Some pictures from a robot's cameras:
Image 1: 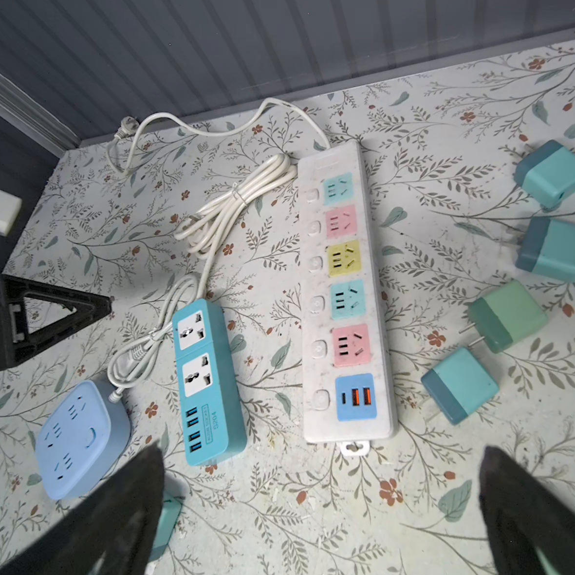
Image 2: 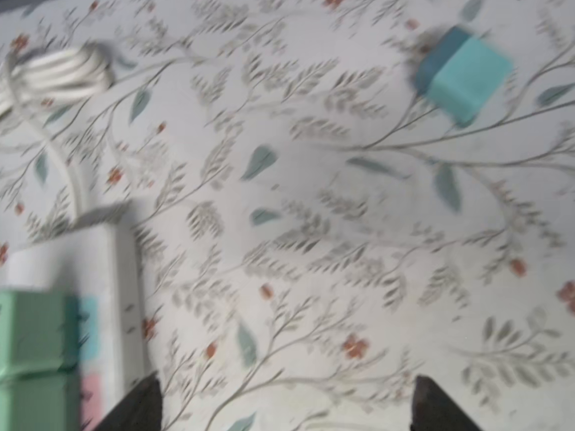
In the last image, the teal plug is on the right.
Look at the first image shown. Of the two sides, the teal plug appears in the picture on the right.
